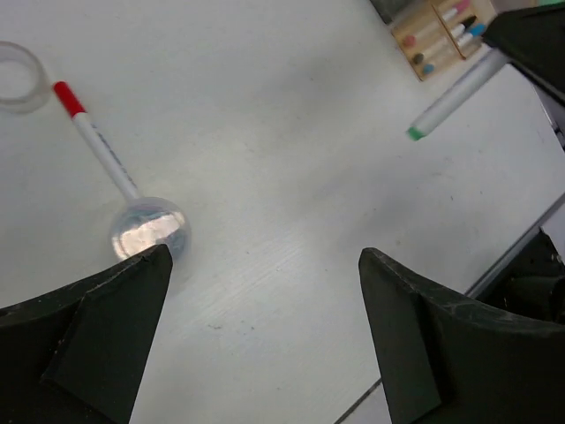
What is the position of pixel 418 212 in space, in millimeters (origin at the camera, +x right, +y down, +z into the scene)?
(168, -3, 409)

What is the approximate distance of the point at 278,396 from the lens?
0.336 meters

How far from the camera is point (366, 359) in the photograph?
1.217 ft

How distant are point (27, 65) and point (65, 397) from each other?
1.006 feet

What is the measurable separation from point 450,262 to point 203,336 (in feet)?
0.994

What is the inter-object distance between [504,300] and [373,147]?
0.848 feet

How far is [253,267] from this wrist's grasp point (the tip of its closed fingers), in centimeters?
19.1

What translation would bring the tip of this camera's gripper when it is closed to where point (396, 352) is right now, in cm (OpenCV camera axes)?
(4.2, 2.4, -4.6)

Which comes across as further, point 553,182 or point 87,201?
point 553,182

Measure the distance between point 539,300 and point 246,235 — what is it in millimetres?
344

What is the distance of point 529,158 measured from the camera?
48.1cm

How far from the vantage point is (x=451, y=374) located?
0.233ft

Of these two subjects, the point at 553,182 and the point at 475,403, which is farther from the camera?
the point at 553,182

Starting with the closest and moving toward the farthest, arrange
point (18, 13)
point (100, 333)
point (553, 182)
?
point (100, 333), point (18, 13), point (553, 182)

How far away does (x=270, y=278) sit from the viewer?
0.342 meters

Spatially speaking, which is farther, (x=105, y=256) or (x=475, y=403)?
(x=105, y=256)

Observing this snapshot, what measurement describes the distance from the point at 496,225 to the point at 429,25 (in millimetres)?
264

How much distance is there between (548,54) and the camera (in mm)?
182

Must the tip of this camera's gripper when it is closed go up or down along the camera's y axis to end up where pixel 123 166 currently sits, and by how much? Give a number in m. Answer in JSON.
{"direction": "up", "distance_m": 0.060}

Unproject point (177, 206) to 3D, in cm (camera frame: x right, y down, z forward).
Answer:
(-8.4, -0.8, 29.3)

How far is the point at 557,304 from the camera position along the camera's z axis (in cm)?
38.1

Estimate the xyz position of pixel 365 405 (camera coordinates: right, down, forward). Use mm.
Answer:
(95, 202, 367)

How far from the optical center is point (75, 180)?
0.954 feet

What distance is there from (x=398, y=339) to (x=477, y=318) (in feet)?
0.111

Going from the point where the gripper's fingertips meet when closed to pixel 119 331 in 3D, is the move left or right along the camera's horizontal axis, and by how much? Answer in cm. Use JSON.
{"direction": "left", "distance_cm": 4.2}

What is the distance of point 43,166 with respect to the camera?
0.284 metres

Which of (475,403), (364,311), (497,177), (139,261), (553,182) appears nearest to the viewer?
(475,403)
